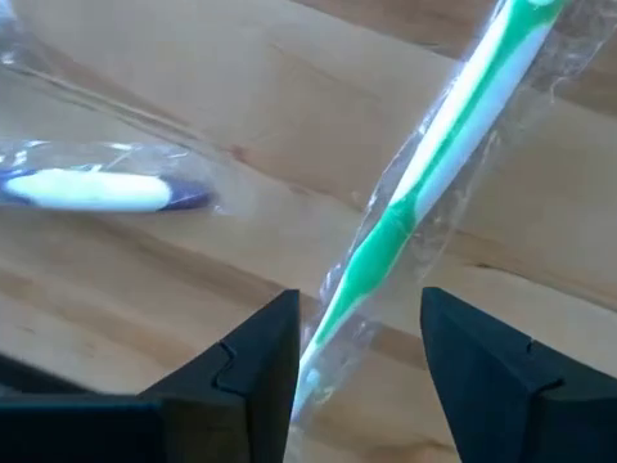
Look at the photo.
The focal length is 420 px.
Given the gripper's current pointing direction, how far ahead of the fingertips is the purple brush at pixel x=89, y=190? ~0.038 metres
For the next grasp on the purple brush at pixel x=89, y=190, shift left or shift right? left
